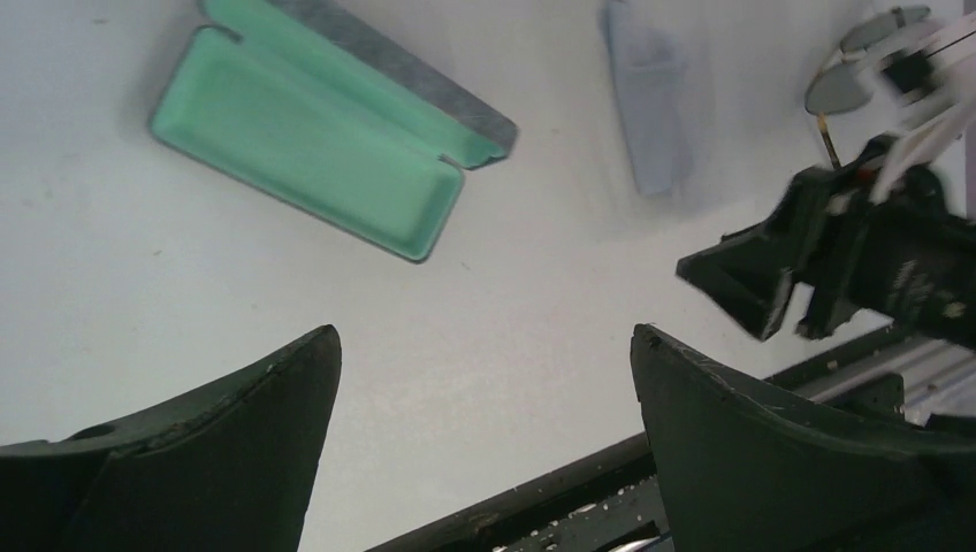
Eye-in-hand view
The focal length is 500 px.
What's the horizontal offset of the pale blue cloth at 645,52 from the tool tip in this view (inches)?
About 4.7 in right.
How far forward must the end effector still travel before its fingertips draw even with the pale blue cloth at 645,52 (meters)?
Approximately 0.290 m.
